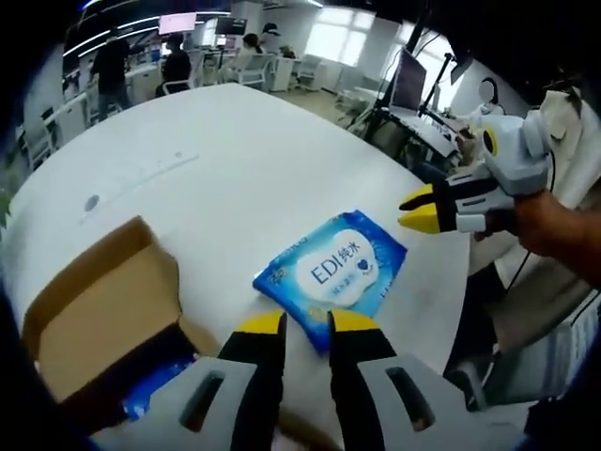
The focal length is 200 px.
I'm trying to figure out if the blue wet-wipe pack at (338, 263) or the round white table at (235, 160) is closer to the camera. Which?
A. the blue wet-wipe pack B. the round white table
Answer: A
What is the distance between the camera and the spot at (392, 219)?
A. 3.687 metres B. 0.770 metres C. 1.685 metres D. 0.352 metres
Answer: D
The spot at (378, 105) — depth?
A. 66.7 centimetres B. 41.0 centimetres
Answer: A
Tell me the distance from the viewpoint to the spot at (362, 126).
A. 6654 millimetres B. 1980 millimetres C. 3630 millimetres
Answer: B
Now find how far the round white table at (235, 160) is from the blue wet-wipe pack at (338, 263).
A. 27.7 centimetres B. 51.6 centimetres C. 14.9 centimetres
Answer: A
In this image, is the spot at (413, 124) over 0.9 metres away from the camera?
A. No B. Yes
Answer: A
